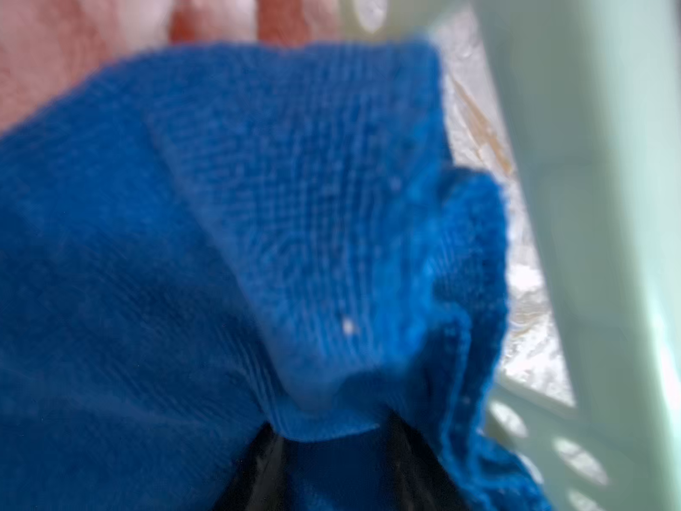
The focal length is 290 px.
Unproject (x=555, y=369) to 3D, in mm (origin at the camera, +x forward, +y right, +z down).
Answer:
(153, 114, 57)

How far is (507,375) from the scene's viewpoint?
0.471 ft

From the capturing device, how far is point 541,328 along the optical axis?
148 millimetres

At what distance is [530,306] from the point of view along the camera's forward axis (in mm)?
144

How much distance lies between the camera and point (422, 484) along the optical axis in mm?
63

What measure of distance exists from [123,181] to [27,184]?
1.8cm

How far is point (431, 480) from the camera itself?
2.52 inches

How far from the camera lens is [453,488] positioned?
0.209ft

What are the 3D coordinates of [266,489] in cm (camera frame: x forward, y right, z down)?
(6.7, -1.8, 5.2)

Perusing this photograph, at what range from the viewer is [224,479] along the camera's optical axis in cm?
7.3

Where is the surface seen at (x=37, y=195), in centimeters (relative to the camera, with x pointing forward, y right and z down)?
(5.6, -6.0, -1.1)

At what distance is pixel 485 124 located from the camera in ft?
0.412

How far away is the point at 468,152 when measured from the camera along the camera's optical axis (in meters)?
0.124
